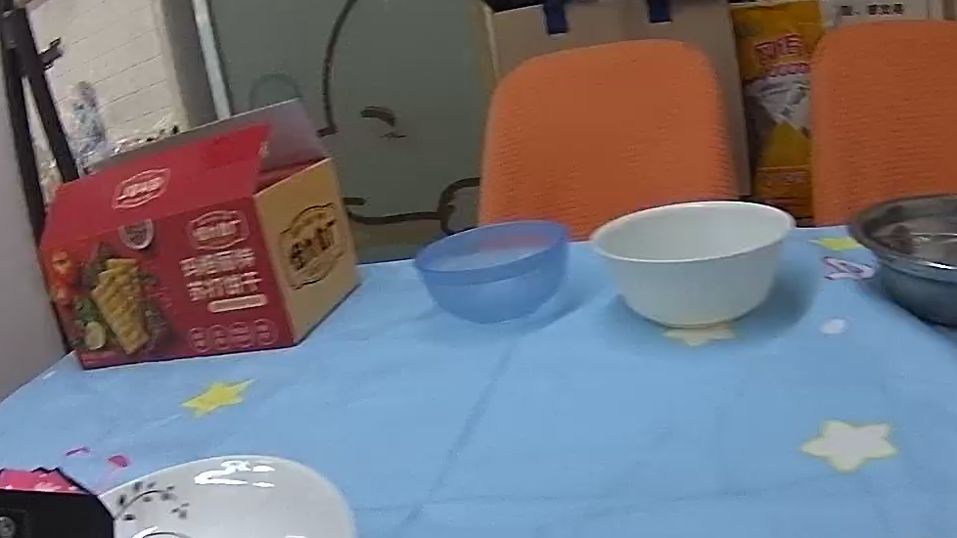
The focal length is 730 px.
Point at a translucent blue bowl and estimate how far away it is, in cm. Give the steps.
Pixel: (495, 273)
Edges: (426, 286), (565, 260)
Span in the image = √((565 − 426)² + (286 − 260)²) = 141 px
Actual span ≈ 8.6 cm
Depth = focal length × actual span ÷ span in the image = 730 × 8.6 ÷ 141 = 44.5 cm
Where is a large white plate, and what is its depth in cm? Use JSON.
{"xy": [207, 515], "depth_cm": 25.5}
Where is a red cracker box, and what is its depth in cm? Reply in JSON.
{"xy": [186, 250], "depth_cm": 46.9}
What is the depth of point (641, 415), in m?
0.329
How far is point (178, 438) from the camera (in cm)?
38.5
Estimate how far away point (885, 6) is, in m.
1.177
